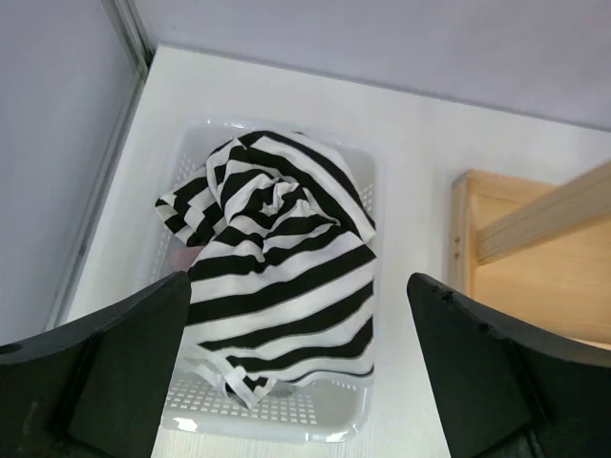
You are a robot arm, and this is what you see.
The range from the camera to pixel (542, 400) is 6.7 cm.
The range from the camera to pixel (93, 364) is 7.9 cm.
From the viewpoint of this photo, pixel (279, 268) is 34.8 cm away.
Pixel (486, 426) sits 8.8 cm from the camera.
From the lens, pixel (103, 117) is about 56.0 cm away.
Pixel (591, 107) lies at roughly 61.7 cm from the camera.
